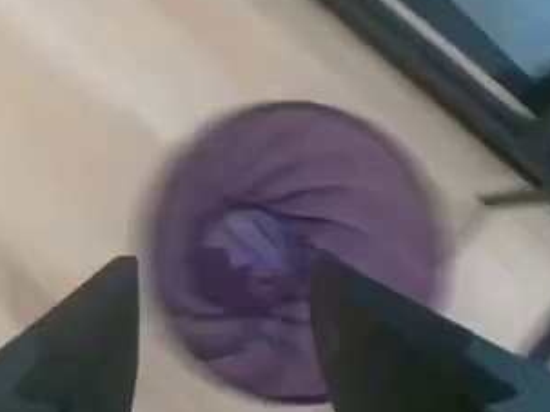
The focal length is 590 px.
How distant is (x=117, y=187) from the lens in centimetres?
33.1

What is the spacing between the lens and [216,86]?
35.1 cm

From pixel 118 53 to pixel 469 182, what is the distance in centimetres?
23.2

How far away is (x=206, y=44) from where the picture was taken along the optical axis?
354mm

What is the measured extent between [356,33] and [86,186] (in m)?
0.20

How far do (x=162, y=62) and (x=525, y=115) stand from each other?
0.739ft

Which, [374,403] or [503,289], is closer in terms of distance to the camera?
[374,403]

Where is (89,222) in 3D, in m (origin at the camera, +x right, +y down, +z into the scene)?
(-0.106, 0.009, 0.327)

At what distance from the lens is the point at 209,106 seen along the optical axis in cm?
34.8

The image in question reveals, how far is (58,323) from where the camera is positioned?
0.243 feet

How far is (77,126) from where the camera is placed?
33.3cm

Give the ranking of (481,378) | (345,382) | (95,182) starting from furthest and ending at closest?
(95,182) → (345,382) → (481,378)

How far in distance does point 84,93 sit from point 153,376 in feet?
0.59

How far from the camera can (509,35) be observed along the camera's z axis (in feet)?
4.54

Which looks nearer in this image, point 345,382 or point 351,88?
point 345,382

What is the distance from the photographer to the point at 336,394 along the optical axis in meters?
0.10

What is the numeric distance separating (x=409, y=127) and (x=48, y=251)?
0.24 m

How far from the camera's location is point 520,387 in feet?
0.22

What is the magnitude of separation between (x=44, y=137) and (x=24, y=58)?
0.05 meters

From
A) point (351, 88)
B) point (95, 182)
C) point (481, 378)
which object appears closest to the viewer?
point (481, 378)

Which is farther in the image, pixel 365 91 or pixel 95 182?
pixel 365 91

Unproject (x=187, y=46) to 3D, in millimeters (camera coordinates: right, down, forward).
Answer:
(-53, -96, 351)

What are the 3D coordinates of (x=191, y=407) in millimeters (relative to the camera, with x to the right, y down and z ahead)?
(-53, 126, 365)
